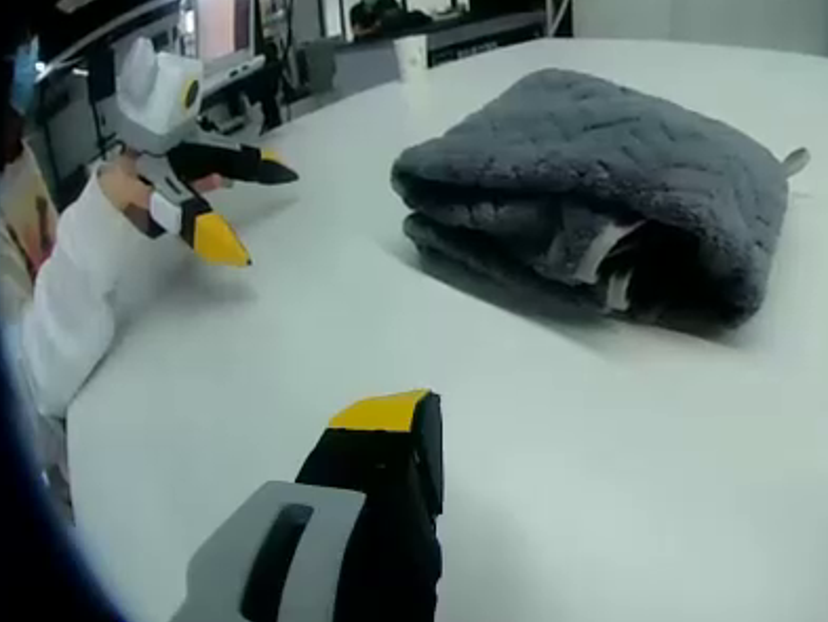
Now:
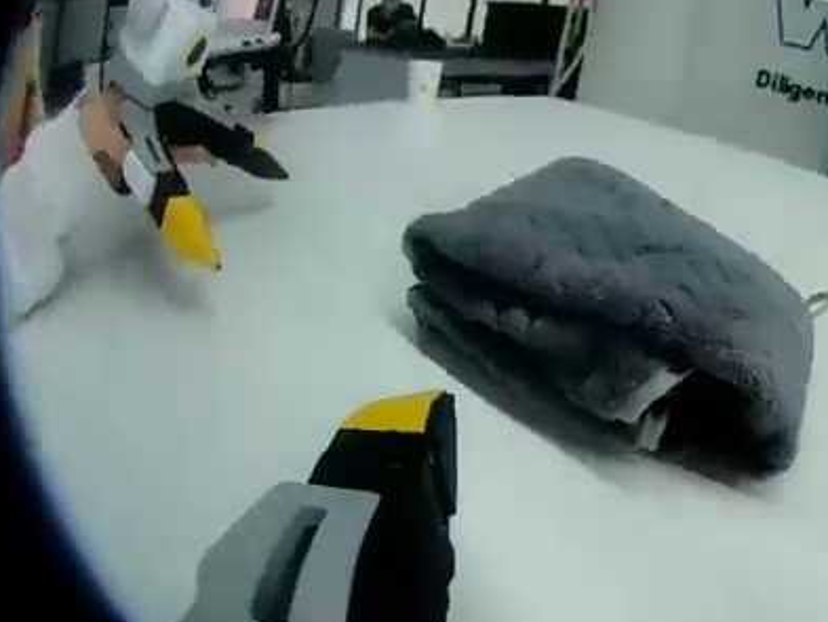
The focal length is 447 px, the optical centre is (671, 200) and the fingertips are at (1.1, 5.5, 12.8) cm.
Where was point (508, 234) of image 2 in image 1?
[471, 144]
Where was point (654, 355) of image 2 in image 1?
[599, 211]
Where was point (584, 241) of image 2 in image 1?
[537, 133]
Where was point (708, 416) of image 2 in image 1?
[669, 267]
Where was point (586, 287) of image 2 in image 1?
[533, 166]
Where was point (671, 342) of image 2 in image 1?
[608, 195]
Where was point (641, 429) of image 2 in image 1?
[606, 288]
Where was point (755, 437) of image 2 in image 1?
[713, 278]
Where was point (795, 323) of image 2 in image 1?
[750, 169]
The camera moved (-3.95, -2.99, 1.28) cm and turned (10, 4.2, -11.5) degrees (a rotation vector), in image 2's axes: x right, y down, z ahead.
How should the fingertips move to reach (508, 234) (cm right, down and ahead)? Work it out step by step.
Same point in image 1: (471, 144)
Lens distortion: too large to triangulate
Depth by eye ≈ 19.5 cm
Right of the camera ≈ -7.5 cm
Down from the camera ≈ 1.5 cm
Offset = (right, down, depth) - fingertips = (-7.5, 1.5, 19.5) - (1.1, 5.5, 12.8) = (-8.6, -4.0, 6.7) cm
Between the fingers? no
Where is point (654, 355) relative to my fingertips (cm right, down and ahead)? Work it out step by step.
Same point in image 1: (599, 211)
Lens distortion: small
Corrected for the turn = (599, 211) rotated by (-10, -4.2, 11.5) degrees = (555, 272)
Disparity in x = 555 - 654 = -99 px
Pixels from centre = 555 - 671 = -116 px
Depth = (focal length · move right - pixels from centre · move ahead) / disparity = (447 · (-3.95) - (-116) · 1.28) / (-99) = (-1765.65 - (-148.48)) / (-99) = -1617.17 / (-99) = 16.3 cm
Right of the camera ≈ -0.7 cm
Down from the camera ≈ 5.9 cm
Offset = (right, down, depth) - fingertips = (-0.7, 5.9, 16.3) - (1.1, 5.5, 12.8) = (-1.8, 0.4, 3.5) cm
Between the fingers? no
